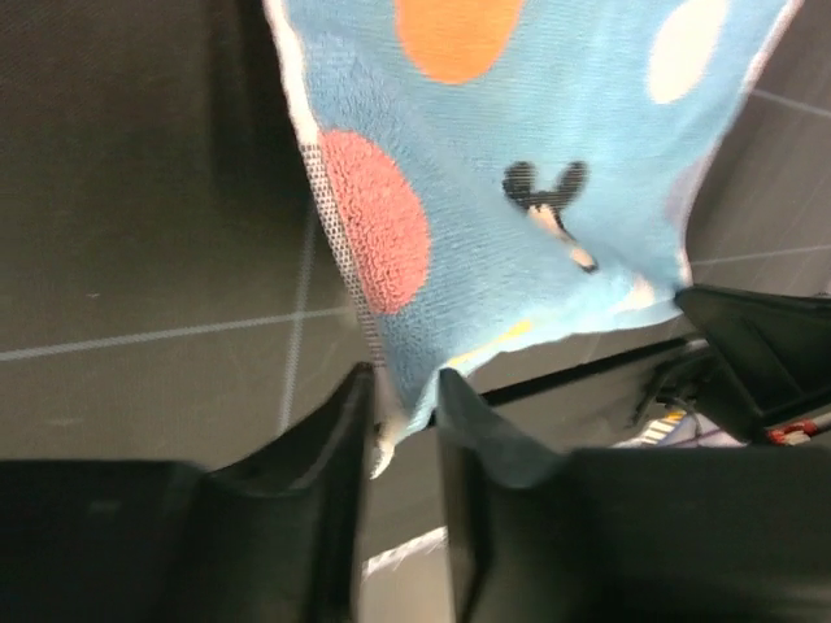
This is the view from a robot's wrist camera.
**How far must the fingertips go to be at the pastel towel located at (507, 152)?
A. 0.360 m B. 0.098 m C. 0.187 m**
B.

